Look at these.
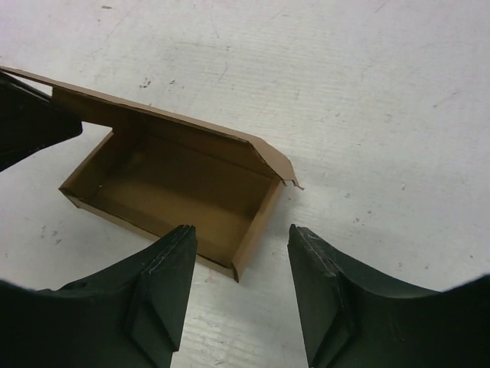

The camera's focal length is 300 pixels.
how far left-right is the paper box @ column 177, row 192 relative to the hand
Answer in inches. 1.8 in to the left
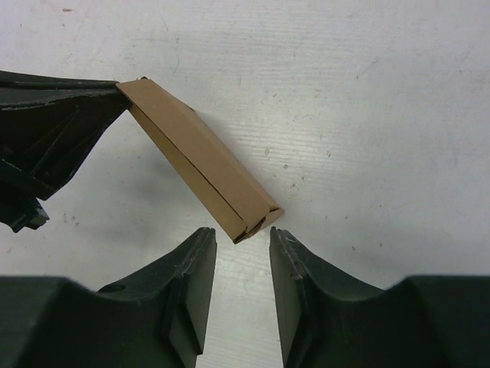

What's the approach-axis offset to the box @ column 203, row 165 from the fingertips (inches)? about 1.8 in
